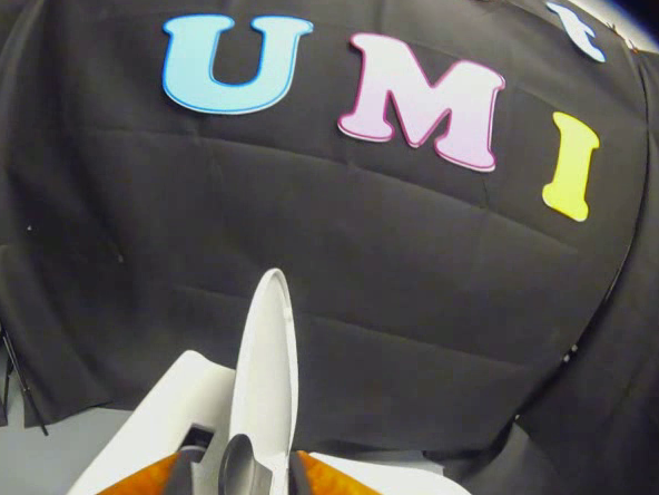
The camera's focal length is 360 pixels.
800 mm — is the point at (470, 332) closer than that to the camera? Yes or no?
no
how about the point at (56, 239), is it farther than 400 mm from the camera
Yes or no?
yes
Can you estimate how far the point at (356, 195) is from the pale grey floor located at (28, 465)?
about 1727 mm
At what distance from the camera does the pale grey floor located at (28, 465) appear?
about 805 mm
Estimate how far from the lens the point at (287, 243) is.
about 882 mm
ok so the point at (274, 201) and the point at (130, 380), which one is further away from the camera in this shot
the point at (130, 380)
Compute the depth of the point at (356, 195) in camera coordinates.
about 848 mm
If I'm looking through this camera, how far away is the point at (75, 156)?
about 771 mm
